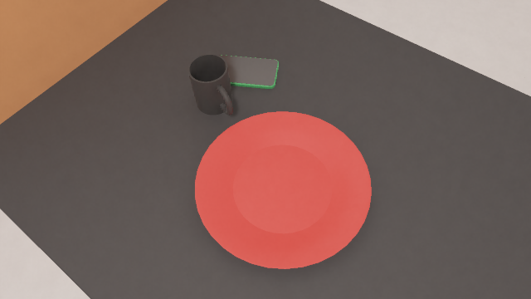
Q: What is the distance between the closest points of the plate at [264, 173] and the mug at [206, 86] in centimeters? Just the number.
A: 1.7
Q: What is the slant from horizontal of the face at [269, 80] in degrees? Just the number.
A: 1
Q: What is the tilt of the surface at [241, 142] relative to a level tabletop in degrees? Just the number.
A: 18
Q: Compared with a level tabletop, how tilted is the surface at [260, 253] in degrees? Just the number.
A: 18
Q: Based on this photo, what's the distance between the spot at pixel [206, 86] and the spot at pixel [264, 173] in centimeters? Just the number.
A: 16.6
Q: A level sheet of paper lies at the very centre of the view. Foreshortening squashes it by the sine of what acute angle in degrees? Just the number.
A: 57
